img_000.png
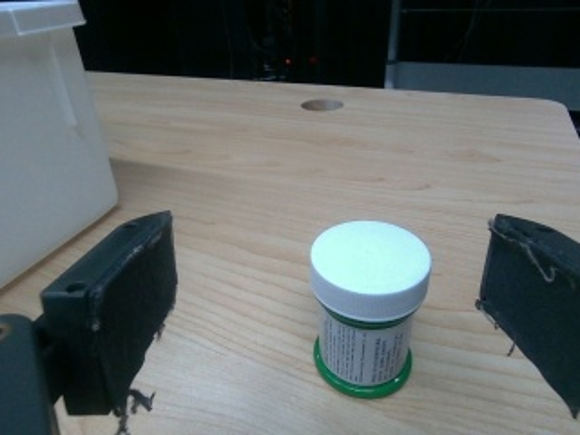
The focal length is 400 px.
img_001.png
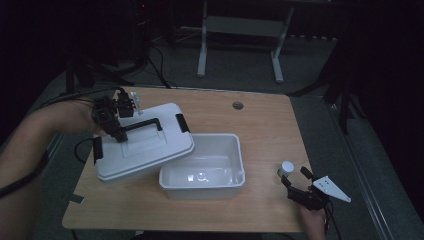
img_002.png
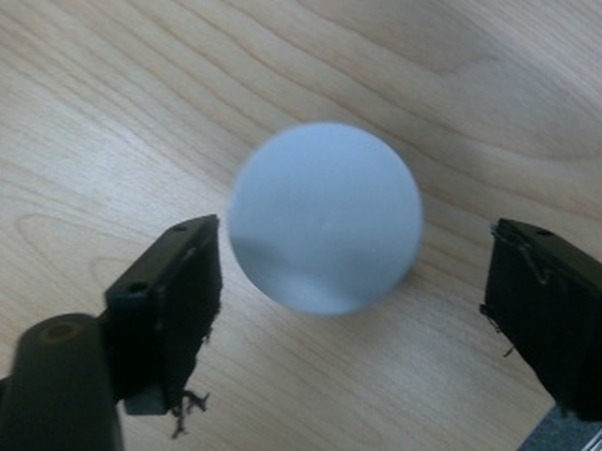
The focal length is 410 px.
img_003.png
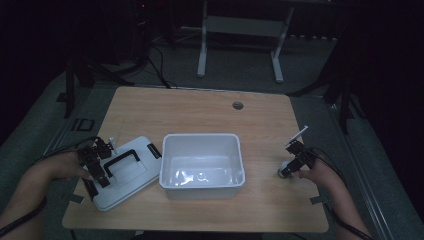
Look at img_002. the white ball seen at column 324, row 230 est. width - 4.0 centimetres
